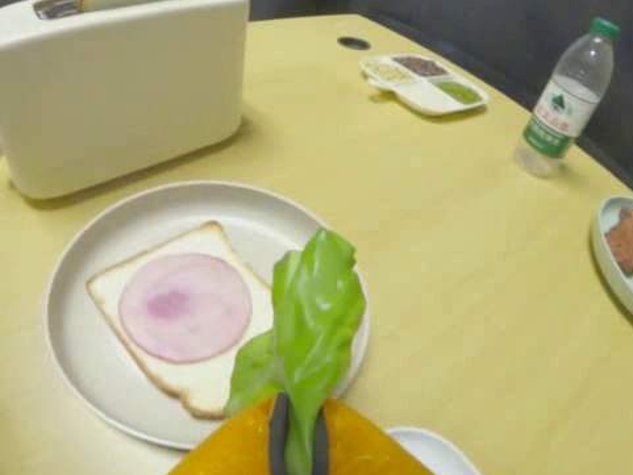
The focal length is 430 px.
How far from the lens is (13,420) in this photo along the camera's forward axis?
0.196 meters

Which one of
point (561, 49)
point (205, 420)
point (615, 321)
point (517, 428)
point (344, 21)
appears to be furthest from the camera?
point (344, 21)

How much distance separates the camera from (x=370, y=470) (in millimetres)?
94

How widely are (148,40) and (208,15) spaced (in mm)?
51

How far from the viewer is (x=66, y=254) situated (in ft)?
0.816

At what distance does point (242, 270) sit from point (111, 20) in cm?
21.4

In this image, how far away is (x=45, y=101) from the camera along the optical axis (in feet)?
0.783

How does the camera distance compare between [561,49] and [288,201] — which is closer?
[288,201]

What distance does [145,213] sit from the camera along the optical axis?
297mm

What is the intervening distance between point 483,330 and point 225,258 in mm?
210

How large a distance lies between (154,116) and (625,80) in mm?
661

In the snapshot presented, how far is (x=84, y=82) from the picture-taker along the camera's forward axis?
9.77 inches

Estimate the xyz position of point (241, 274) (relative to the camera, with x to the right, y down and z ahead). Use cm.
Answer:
(-4.9, 2.8, 27.9)

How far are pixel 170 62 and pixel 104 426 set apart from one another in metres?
0.290

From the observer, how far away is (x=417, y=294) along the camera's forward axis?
33.4 centimetres

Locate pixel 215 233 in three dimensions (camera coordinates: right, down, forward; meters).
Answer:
(-0.070, -0.003, 0.294)

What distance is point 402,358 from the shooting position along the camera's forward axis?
293 millimetres

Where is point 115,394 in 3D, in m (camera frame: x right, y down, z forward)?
(-0.118, 0.106, 0.218)

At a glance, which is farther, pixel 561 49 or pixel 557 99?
pixel 561 49

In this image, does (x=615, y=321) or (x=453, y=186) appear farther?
(x=453, y=186)

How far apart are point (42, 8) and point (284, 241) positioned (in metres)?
0.293

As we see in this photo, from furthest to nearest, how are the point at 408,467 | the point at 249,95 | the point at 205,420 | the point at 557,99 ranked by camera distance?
the point at 249,95, the point at 557,99, the point at 205,420, the point at 408,467

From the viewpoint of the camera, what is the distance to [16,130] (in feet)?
0.794
